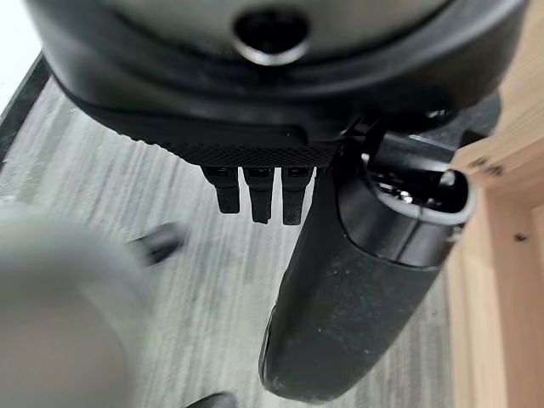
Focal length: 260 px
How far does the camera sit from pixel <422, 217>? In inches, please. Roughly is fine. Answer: 2 in
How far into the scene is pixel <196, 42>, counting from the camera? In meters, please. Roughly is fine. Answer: 0.05 m
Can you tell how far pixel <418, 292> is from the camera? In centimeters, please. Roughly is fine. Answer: 6 cm
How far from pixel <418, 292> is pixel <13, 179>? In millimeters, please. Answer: 809 mm
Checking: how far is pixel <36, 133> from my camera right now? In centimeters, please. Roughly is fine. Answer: 61 cm
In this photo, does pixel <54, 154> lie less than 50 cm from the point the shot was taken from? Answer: no
